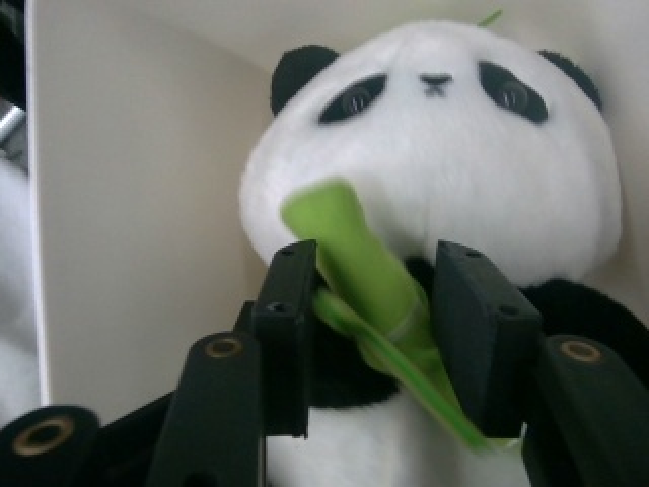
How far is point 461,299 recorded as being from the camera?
0.087 meters

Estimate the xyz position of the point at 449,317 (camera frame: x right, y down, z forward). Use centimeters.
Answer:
(2.6, 1.6, 9.2)

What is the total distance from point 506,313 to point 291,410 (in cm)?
4.1

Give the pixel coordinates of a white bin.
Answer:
[134,203]

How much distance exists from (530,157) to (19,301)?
0.380 metres

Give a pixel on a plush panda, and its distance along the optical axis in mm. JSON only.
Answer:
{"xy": [441, 143], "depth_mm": 128}

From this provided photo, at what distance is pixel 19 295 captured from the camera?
0.350 metres

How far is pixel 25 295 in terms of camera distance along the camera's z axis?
34.8 cm

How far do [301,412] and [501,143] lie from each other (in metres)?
0.098

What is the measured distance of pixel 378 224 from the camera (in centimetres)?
12.9

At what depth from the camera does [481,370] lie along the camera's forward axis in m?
0.076

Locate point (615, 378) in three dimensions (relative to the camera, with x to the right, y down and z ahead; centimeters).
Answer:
(4.1, 1.9, 6.1)

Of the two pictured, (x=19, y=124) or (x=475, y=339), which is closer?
(x=475, y=339)

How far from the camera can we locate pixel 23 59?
1.453ft

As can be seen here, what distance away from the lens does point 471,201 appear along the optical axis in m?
0.122

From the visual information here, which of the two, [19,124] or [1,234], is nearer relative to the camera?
[1,234]

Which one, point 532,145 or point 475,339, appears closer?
point 475,339

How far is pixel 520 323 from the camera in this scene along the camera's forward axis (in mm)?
71
